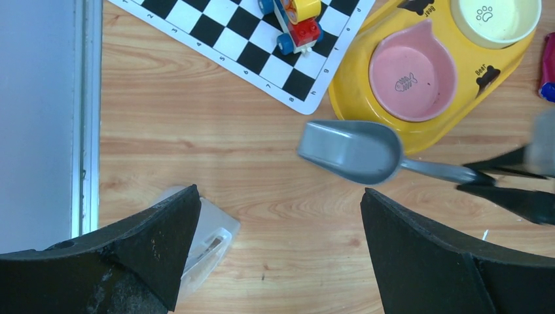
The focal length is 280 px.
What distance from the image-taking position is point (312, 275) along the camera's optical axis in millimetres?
395

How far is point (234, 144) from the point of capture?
391 mm

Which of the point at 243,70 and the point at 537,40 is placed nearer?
the point at 243,70

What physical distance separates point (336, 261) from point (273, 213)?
0.372 ft

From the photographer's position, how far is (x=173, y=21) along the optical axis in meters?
0.39

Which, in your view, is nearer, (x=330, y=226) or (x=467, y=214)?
(x=330, y=226)

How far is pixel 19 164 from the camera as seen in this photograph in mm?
305

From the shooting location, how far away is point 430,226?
0.10m

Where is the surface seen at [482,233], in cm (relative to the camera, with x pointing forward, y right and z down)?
(43.5, 31.1, 11.4)

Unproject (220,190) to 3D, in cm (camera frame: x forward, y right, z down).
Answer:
(38.4, -8.5, 4.2)

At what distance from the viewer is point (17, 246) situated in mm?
302

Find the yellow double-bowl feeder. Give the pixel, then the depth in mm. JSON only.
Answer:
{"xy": [353, 98], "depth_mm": 388}

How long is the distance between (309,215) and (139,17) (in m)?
0.36

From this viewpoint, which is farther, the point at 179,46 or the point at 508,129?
the point at 508,129

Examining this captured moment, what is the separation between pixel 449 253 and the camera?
73 mm

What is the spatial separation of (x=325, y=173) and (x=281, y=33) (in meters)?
0.21

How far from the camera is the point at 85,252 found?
6.5 centimetres

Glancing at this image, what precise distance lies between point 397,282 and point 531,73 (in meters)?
0.55
